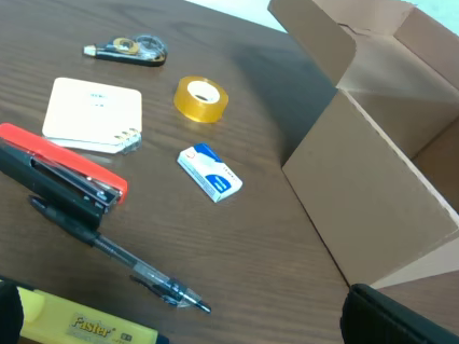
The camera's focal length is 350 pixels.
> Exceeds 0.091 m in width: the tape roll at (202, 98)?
no
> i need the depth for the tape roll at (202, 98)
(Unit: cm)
36.2 cm
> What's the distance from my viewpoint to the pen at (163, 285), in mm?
228 mm
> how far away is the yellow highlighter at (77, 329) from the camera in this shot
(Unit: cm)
19.0 cm
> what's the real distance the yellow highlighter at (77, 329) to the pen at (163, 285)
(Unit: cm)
6.0 cm
